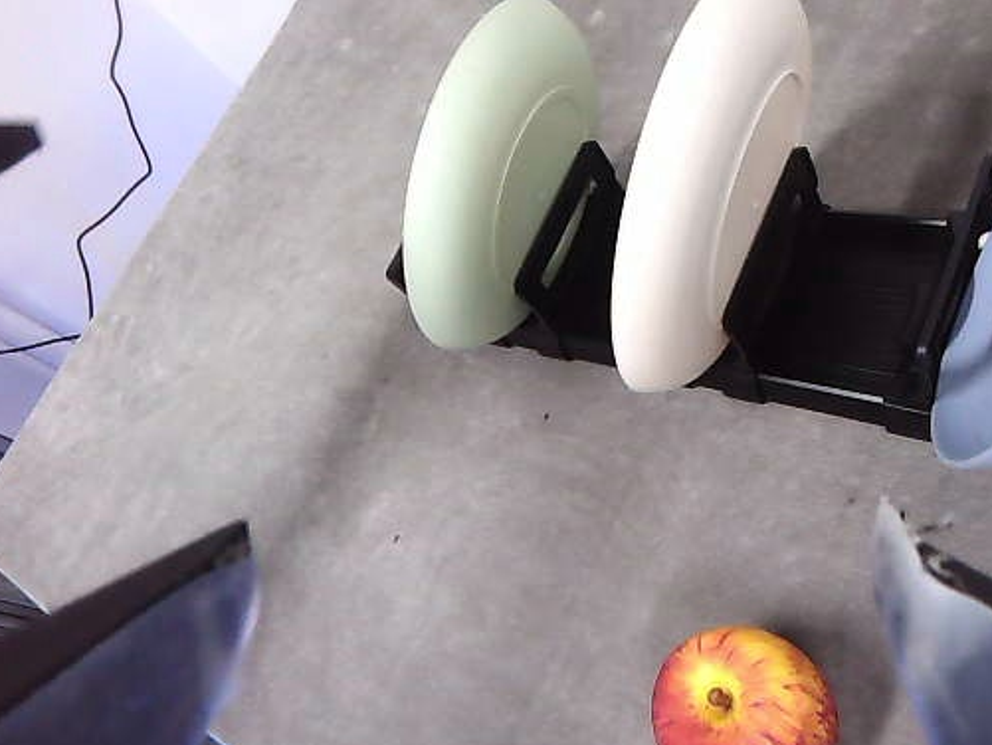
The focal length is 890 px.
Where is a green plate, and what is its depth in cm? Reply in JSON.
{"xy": [501, 171], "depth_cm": 44.6}
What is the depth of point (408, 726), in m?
0.488
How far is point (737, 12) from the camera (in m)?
0.351
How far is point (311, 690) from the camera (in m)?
0.531
